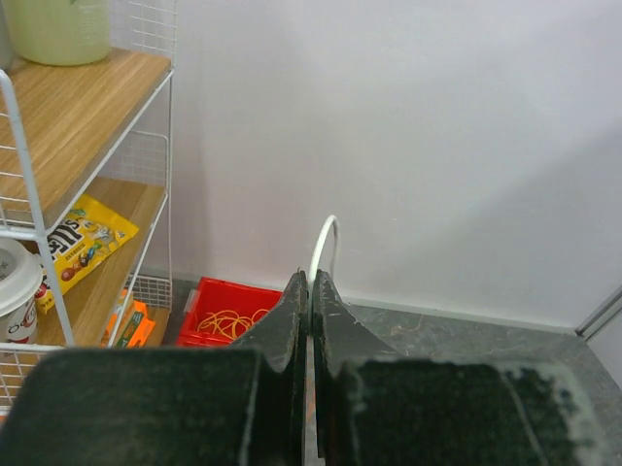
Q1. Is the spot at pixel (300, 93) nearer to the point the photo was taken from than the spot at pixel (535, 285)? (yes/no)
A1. Yes.

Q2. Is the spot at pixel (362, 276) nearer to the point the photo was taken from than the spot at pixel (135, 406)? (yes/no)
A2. No.

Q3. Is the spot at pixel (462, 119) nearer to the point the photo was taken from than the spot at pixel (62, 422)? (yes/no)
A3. No.

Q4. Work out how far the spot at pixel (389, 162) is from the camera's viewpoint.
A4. About 629 millimeters.

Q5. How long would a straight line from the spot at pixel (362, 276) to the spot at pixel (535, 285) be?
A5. About 391 millimeters.

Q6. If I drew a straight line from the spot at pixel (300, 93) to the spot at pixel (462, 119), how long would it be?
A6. About 255 millimeters.

